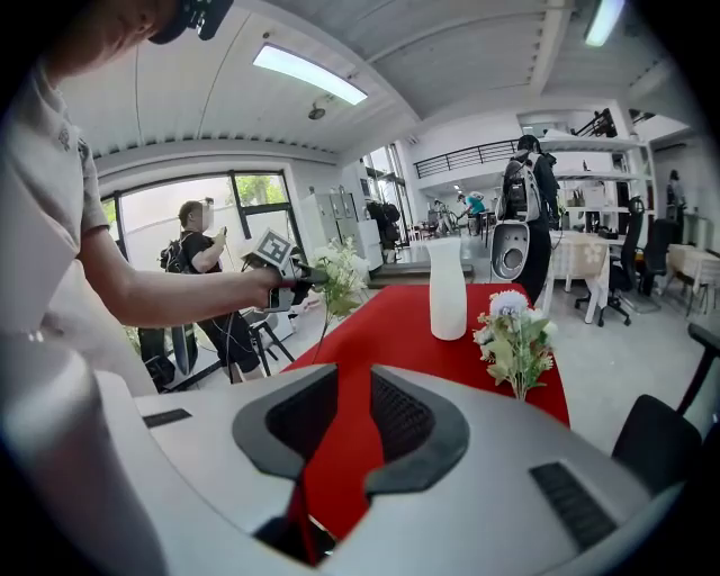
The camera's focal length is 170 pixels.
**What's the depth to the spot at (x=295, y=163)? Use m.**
2.6m.

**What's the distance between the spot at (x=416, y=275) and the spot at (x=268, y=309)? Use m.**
2.9m.

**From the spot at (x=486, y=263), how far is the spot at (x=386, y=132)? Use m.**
3.0m.

